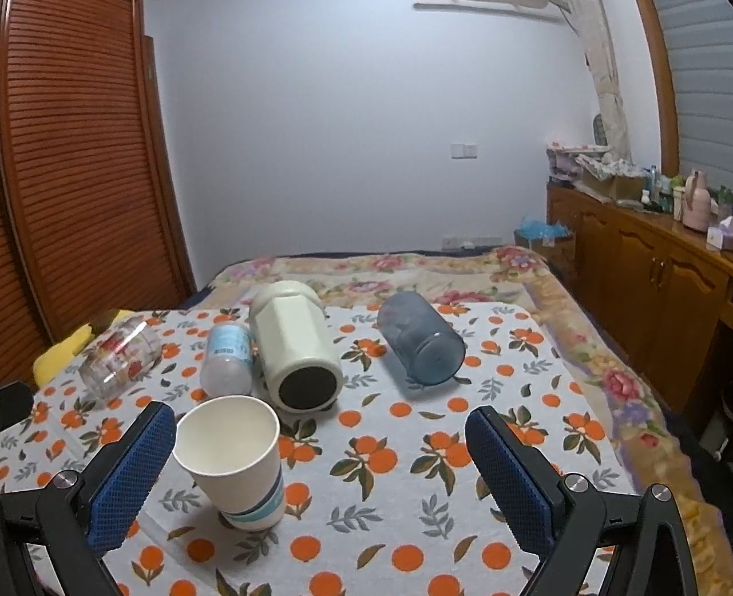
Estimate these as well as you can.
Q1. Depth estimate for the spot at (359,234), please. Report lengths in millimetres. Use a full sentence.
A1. The camera is separated from the spot at (359,234) by 2313 millimetres.

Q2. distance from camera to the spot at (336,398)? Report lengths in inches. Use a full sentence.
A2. In this image, the depth of the spot at (336,398) is roughly 12.8 inches.

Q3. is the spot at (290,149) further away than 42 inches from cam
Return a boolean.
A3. True

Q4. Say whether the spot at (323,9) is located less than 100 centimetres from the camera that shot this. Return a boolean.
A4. False

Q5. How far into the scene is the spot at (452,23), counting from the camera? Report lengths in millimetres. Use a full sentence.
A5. In this image, the depth of the spot at (452,23) is roughly 1687 millimetres.

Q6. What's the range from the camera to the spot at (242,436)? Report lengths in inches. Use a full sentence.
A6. The z-distance from the camera to the spot at (242,436) is 8.6 inches.

